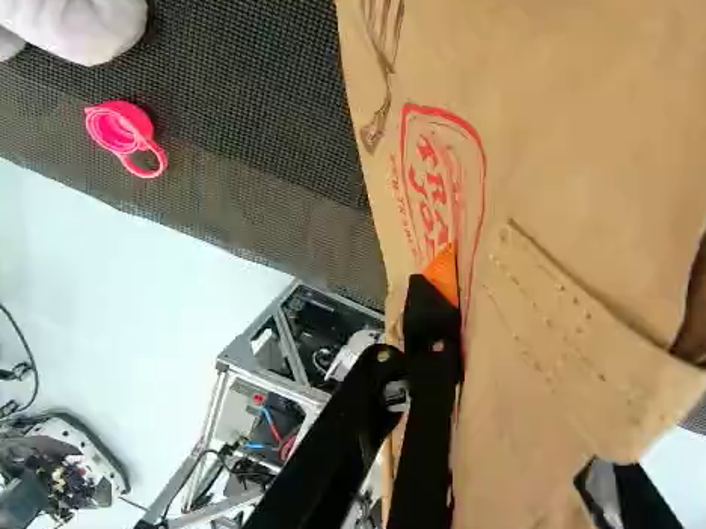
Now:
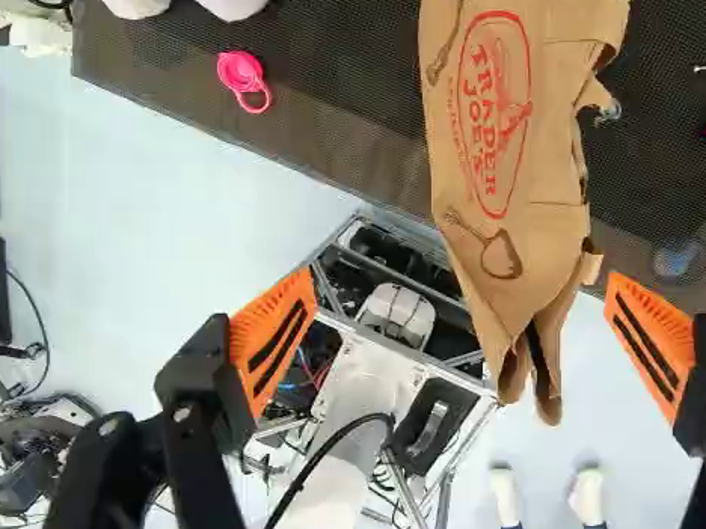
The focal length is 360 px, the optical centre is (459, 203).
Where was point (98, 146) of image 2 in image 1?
hidden
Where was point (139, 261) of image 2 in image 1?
[113, 281]
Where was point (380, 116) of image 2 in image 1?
[313, 180]
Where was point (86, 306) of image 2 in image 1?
[67, 325]
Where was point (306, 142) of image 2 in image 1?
[222, 211]
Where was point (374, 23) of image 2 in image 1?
[291, 57]
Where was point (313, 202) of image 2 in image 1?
hidden
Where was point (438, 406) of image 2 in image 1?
hidden
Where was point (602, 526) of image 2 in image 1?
out of view
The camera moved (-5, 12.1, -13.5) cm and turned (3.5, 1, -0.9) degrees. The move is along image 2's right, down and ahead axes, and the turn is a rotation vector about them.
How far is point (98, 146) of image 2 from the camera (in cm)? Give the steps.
In image 1: hidden, so can't triangulate
Depth ≈ 127.7 cm
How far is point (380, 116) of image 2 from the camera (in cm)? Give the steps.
In image 1: (313, 180)
Lens distortion: small
Corrected for the turn = (313, 180) rotated by (-3.5, -1, 0.9) degrees = (306, 200)
Shift in y = 200 − 116 = 84 px
Pixels from centre = 200 − 203 = -3 px
Depth = (focal length × move down − pixels from centre × move ahead) / shift = (360 × 12.1 − (-3) × (-13.5)) / 84 = (4356 − 40.5) / 84 = 4315.5 / 84 = 51.4 cm
